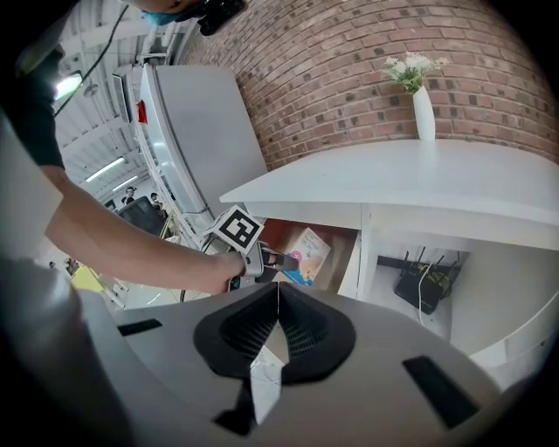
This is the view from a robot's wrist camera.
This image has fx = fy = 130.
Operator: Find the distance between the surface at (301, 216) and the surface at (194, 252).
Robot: Approx. 8.0 in.
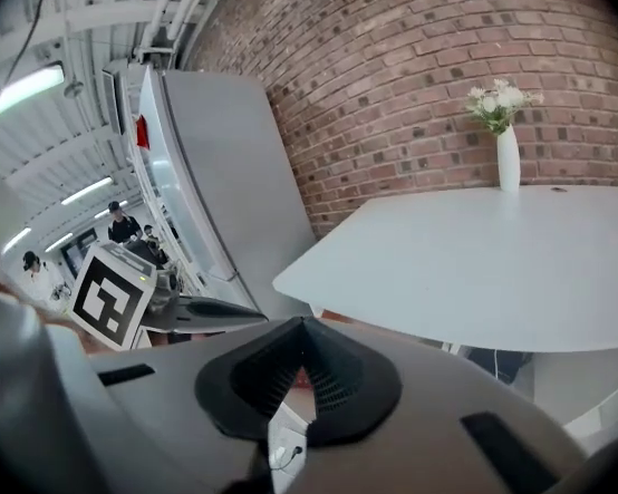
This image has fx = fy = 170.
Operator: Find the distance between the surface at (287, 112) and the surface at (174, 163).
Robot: Approx. 24.4 in.
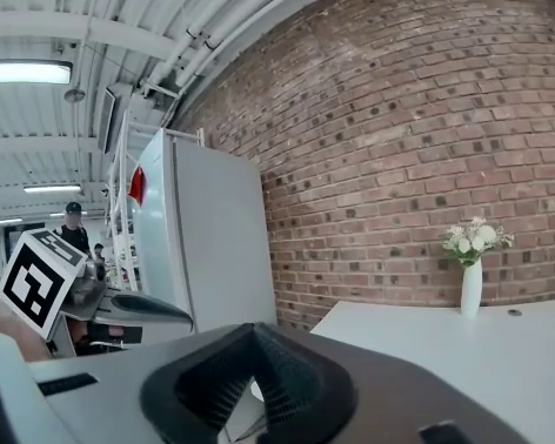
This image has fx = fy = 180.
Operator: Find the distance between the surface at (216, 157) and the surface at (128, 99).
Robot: Approx. 67.7 in.
